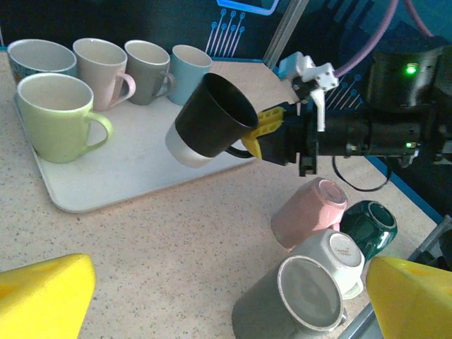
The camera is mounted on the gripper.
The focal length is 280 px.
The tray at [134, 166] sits 38 cm from the gripper's fingertips.
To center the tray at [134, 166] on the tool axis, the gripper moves 15 cm left and 12 cm down.
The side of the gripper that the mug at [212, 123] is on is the left.
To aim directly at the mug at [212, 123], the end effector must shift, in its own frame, down.
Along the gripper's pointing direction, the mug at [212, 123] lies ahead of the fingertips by 23 cm.
